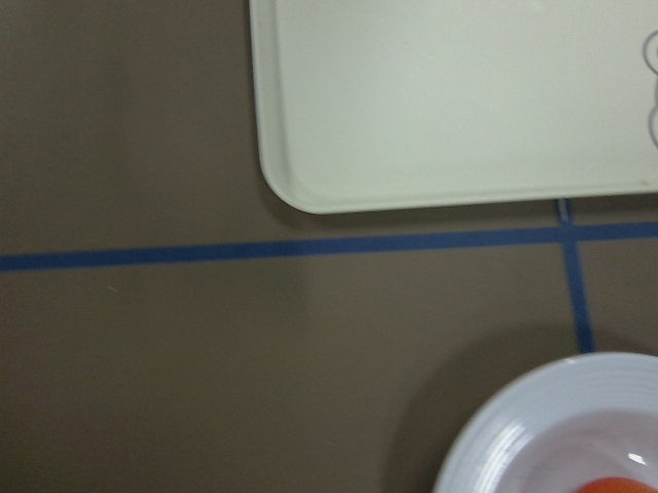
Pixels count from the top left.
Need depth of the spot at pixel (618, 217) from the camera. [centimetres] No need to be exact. The camera is 30 centimetres from the spot at pixel (618, 217).
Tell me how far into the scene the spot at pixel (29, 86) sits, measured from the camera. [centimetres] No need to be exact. About 31 centimetres.
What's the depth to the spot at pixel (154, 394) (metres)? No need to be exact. The camera is 0.28 metres from the spot at pixel (154, 394).
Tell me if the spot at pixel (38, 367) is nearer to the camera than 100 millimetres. no
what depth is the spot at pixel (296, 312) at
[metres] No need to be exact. Looks like 0.29 metres.
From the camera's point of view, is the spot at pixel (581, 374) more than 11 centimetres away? yes
